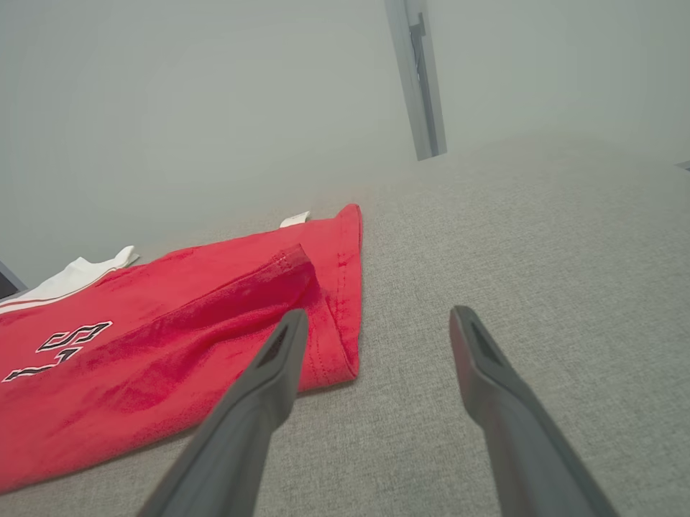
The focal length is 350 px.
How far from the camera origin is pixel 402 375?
0.596 ft

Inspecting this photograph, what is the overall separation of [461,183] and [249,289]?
22.9cm

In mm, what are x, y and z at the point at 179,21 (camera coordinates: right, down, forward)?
(-274, -392, 634)

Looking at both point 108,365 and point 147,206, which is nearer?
point 108,365

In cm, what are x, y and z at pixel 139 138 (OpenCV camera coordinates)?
(-39.3, -22.8, 72.7)

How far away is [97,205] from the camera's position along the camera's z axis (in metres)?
0.792

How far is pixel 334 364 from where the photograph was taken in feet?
0.612

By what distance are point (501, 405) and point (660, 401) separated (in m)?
0.126

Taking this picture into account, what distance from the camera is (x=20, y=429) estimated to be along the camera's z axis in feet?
0.731

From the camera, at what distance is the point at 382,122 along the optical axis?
0.724 m

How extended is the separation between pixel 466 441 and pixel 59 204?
3.055 ft

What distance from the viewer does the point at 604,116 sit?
2.405ft

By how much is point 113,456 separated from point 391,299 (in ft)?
0.587

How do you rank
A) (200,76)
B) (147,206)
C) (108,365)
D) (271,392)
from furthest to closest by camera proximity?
(147,206) → (200,76) → (108,365) → (271,392)

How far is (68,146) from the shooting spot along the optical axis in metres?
0.729

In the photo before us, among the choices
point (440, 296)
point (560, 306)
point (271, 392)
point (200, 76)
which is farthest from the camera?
point (200, 76)

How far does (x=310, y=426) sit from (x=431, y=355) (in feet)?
0.239

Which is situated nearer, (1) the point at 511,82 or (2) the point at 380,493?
(2) the point at 380,493

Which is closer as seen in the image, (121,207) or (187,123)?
(187,123)

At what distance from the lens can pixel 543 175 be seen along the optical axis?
318 mm

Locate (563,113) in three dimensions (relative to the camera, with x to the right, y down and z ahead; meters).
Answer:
(0.456, -0.305, 0.727)

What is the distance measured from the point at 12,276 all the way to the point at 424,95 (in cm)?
101.0

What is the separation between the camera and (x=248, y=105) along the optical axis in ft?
2.303
